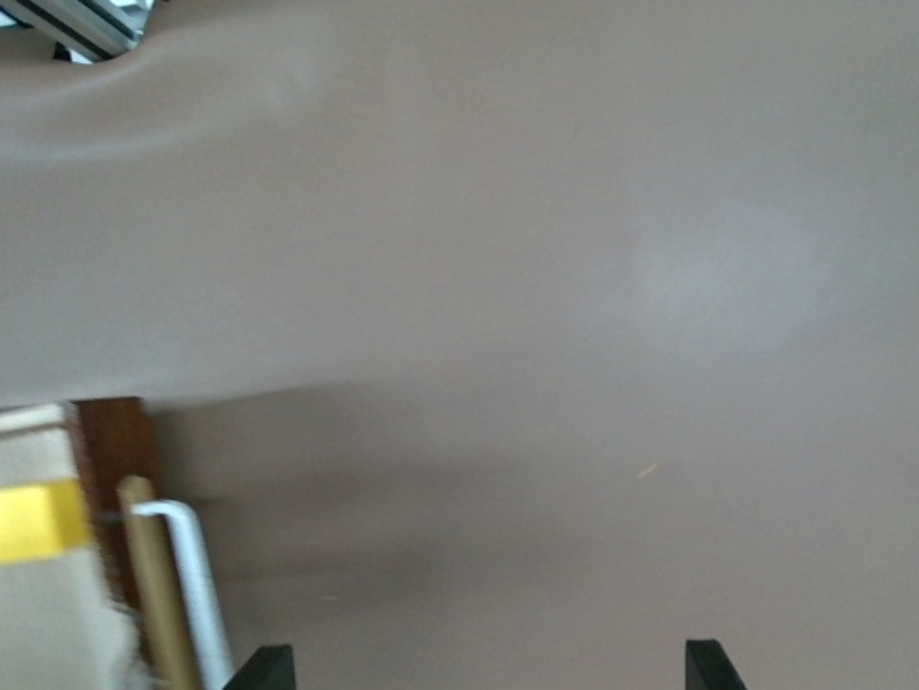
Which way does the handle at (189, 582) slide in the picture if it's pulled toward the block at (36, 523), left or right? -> left
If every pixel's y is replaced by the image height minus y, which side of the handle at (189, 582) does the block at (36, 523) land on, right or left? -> left
